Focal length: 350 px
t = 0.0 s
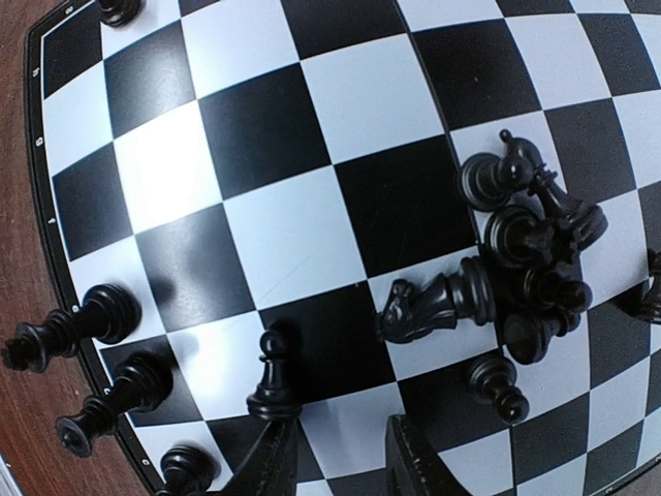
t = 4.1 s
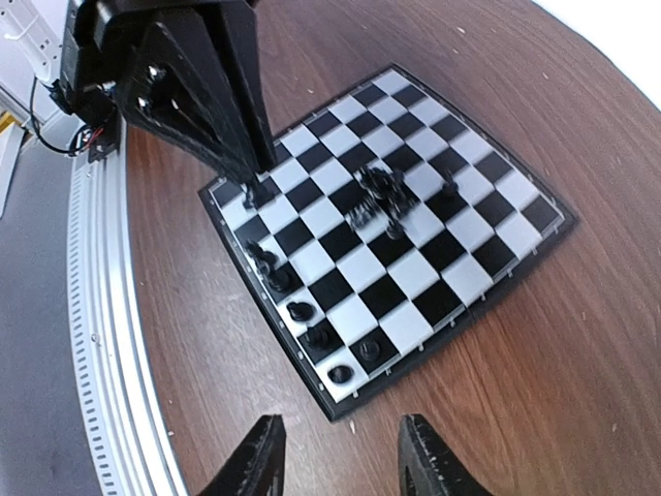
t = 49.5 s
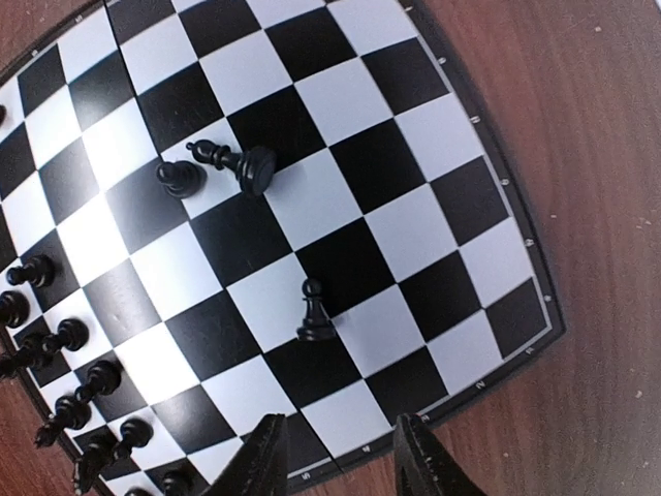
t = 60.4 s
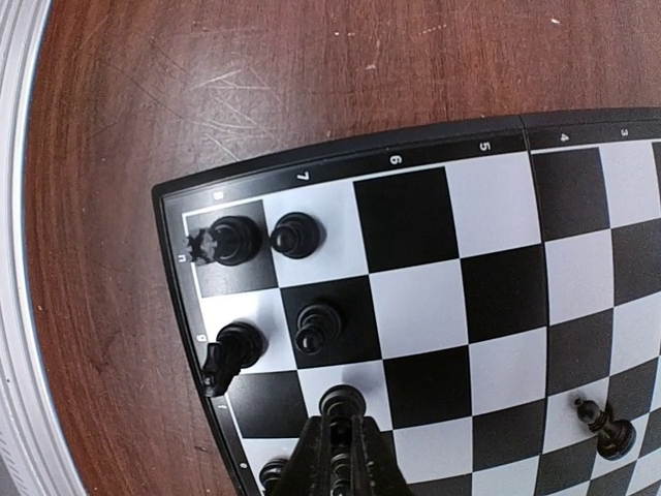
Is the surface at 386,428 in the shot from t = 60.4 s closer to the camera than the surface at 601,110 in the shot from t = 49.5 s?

yes

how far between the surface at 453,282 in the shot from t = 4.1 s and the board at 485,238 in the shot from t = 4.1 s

4.9 centimeters

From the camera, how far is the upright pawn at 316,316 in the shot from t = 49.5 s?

13.4 centimeters

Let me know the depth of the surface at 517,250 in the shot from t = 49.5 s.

15.1 centimeters

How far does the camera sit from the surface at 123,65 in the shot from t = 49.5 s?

12.7 centimeters

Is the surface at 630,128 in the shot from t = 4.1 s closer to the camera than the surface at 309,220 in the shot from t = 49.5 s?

no

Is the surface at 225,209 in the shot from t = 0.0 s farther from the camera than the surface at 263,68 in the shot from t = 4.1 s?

no

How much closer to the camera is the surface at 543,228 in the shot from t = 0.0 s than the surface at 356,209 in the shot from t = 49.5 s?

7.7 centimeters

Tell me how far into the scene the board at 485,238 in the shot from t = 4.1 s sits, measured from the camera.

28.3 centimeters

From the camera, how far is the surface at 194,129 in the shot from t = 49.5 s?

13.3 centimeters

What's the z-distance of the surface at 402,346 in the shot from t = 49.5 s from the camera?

14.7 centimeters

